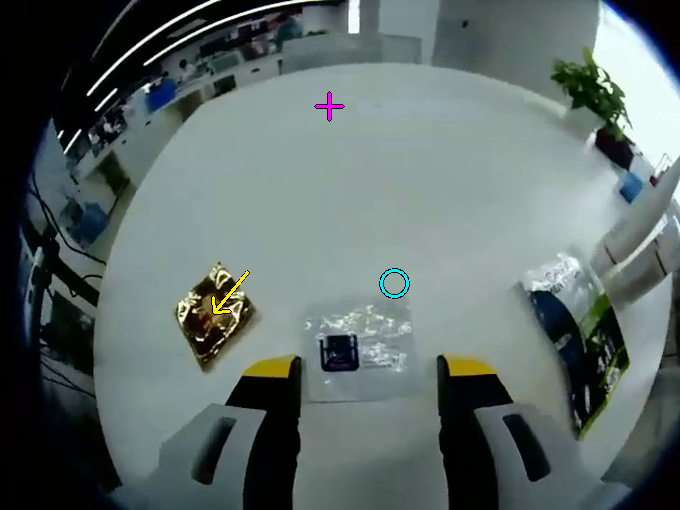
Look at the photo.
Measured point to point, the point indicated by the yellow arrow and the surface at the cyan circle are 13.3 cm apart.
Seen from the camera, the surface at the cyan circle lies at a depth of 14.7 cm.
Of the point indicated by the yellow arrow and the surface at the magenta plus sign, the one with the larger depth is the surface at the magenta plus sign.
